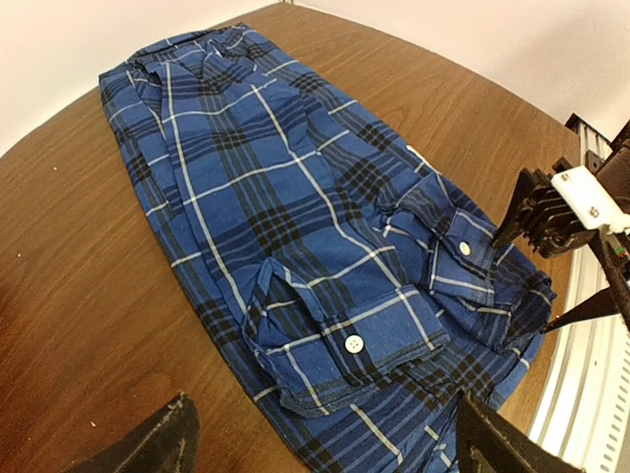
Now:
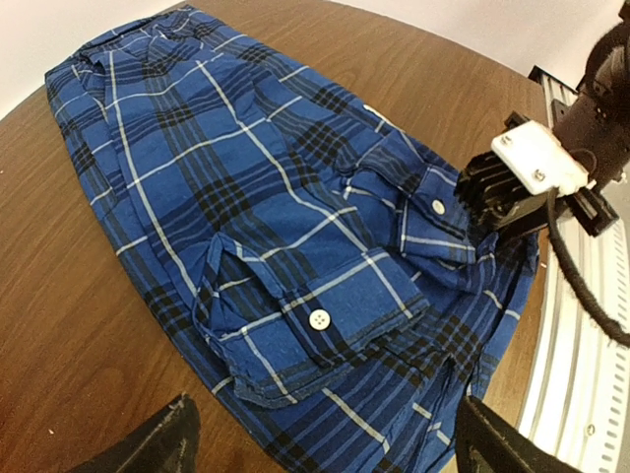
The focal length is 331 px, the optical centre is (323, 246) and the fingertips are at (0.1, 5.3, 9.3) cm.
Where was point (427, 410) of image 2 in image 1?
[435, 433]
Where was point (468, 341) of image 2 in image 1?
[479, 379]
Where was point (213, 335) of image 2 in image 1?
[261, 350]
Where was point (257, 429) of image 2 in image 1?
[292, 434]
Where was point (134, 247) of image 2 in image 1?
[188, 262]
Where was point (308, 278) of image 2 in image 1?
[347, 306]
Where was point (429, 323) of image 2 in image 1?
[448, 356]
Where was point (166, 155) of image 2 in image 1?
[222, 177]
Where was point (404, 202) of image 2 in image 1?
[435, 243]
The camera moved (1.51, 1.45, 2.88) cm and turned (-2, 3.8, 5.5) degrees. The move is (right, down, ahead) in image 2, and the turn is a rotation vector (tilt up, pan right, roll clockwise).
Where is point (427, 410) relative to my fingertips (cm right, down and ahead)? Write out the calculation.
Same point in image 1: (435, 433)
Lens distortion: too large to triangulate
Depth ≈ 18.0 cm
Right of the camera ≈ 6.4 cm
Down from the camera ≈ 10.1 cm
Offset = (right, down, depth) − fingertips = (6.4, 10.1, 18.0) − (0.1, 5.3, 9.3) = (6.3, 4.8, 8.7) cm
Between the fingers? no
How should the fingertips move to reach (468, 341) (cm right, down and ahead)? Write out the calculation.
Same point in image 1: (479, 379)
Lens distortion: too large to triangulate
Depth ≈ 20.5 cm
Right of the camera ≈ 9.9 cm
Down from the camera ≈ 6.5 cm
Offset = (right, down, depth) − fingertips = (9.9, 6.5, 20.5) − (0.1, 5.3, 9.3) = (9.8, 1.2, 11.2) cm
Between the fingers? no
